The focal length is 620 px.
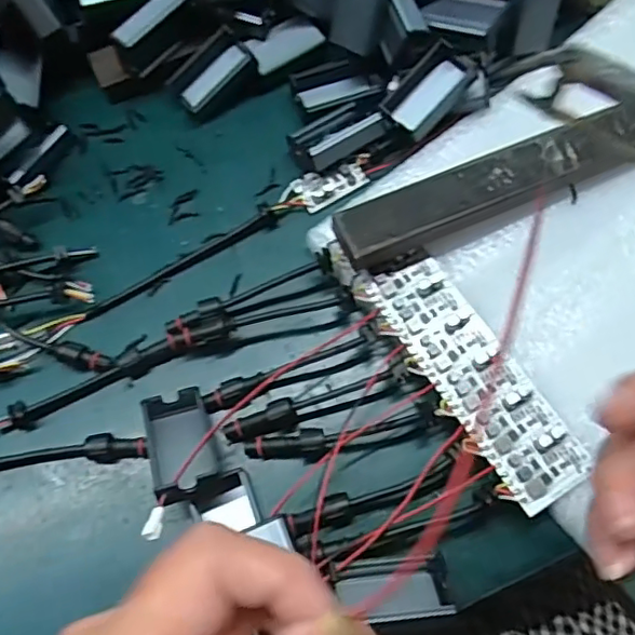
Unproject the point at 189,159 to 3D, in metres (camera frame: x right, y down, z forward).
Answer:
(-0.077, -0.095, 0.371)

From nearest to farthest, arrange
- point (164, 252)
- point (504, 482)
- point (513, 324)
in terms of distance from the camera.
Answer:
point (504, 482) → point (513, 324) → point (164, 252)

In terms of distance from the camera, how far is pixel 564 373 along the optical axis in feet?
0.996

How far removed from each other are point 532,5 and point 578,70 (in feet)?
0.510

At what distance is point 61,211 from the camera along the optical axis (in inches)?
14.10

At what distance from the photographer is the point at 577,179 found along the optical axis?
336 mm

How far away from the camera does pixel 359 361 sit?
1.088 feet

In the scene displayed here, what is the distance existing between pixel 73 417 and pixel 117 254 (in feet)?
0.306

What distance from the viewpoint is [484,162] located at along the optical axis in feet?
1.053

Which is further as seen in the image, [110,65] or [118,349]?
[110,65]

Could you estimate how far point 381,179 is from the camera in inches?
13.83

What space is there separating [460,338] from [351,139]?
132mm

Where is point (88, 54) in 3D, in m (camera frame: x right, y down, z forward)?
(-0.140, -0.161, 0.376)

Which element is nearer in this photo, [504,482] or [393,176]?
[504,482]

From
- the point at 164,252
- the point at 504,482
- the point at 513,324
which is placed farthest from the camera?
the point at 164,252

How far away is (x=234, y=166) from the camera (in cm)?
37.0

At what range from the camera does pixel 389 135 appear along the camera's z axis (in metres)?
0.360

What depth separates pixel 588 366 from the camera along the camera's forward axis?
0.304 meters

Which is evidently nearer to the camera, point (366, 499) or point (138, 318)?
point (366, 499)

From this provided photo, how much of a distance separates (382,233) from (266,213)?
7.5cm

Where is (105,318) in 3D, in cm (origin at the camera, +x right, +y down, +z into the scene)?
(-11.6, 0.0, 33.8)

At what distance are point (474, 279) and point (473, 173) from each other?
0.055 m

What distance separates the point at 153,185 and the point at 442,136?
17.2cm
